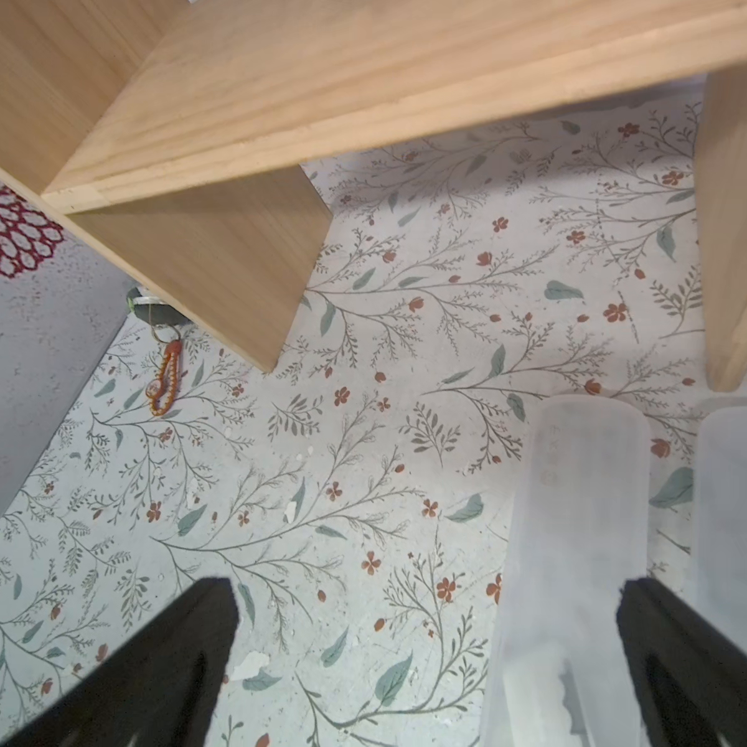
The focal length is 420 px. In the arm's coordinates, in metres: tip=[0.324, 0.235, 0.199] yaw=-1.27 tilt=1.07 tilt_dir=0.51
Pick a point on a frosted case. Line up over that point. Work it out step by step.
Frosted case: at (577, 518)
Where the gripper would land: (544, 634)
Gap right in the image: about 0.028 m
Gap up in the image: about 0.057 m
Image right, in the arm's axes = (cos(yaw), sin(yaw)) = (cos(-1.27), sin(-1.27)) = (0.296, -0.955)
Image up, in the arm's axes = (-sin(yaw), cos(yaw)) = (0.955, 0.296)
Move = gap right * image right + gap up * image up = 0.028 * (0.296, -0.955) + 0.057 * (0.955, 0.296) = (0.063, -0.010) m
Goal = tip + move = (0.324, 0.235) + (0.063, -0.010) = (0.387, 0.225) m
Length of the move = sqrt(0.063^2 + (-0.010)^2) = 0.064 m
Lined up to begin with (within 0.02 m)? 0.064 >= 0.02, so no
